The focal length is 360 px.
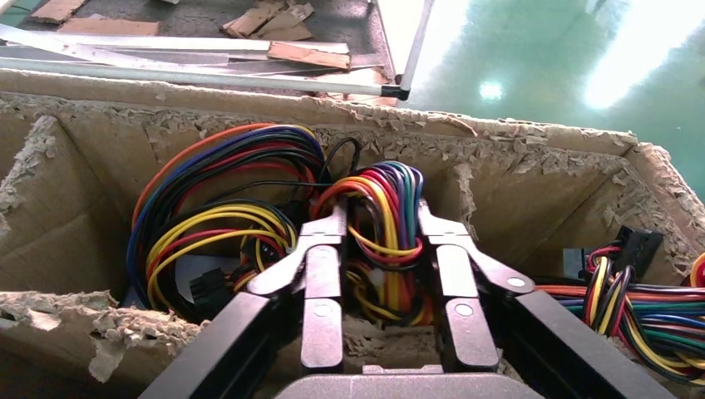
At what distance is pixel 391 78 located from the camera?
1106 mm

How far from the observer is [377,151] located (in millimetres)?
179

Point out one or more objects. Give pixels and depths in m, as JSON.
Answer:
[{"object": "box wall", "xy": [532, 199], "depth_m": 0.206}]

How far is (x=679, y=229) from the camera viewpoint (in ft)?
0.52

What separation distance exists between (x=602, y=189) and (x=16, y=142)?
0.29m

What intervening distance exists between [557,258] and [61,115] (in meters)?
0.28

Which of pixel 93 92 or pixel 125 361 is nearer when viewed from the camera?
pixel 125 361

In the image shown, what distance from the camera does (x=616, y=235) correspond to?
0.19m

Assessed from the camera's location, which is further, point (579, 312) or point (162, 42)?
point (162, 42)

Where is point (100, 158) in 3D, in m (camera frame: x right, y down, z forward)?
(-0.124, -0.022, 0.174)

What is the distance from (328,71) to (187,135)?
0.99 metres

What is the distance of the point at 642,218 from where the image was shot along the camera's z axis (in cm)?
17.4

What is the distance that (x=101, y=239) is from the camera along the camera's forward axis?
19.3 cm

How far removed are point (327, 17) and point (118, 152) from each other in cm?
129.5

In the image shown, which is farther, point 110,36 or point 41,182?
point 110,36

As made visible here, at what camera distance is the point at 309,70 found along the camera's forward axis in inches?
42.56

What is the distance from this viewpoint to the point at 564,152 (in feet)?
0.61

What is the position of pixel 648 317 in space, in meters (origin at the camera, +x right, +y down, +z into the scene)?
(0.111, 0.043, 0.135)
